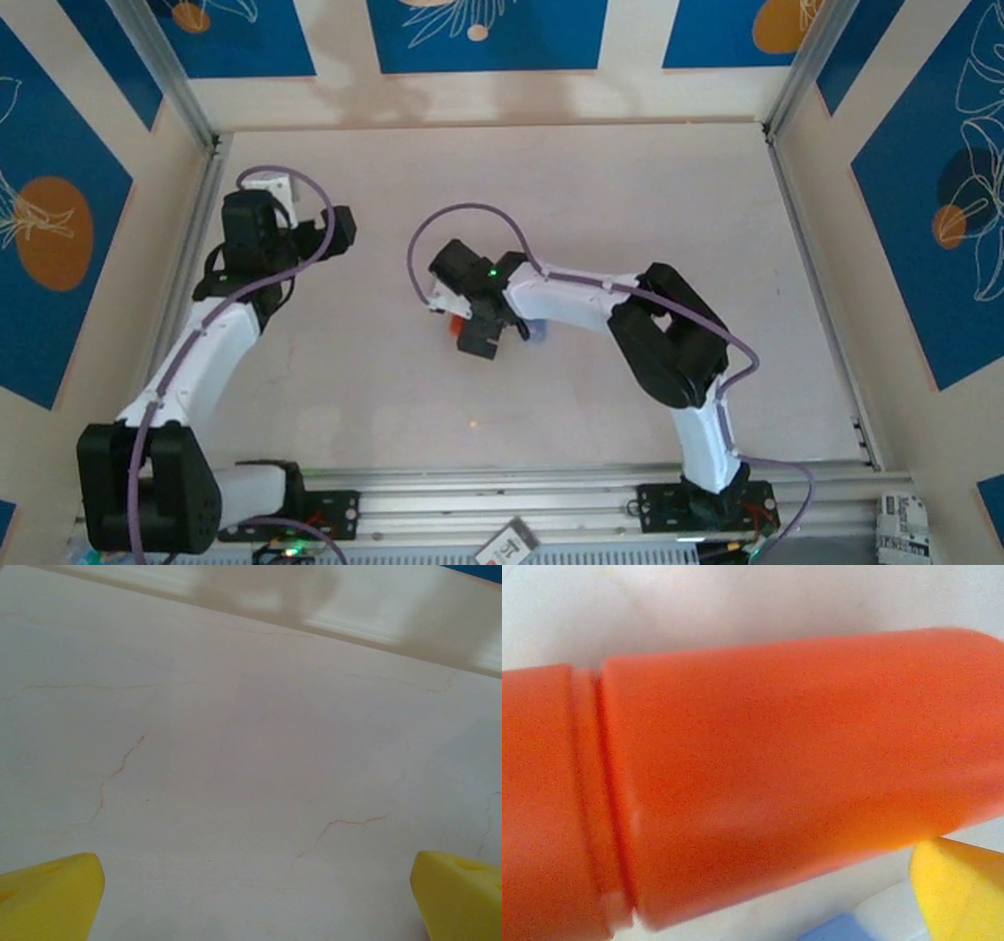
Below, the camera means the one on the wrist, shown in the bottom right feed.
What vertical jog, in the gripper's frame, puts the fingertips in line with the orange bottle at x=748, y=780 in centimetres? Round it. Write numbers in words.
up by four centimetres
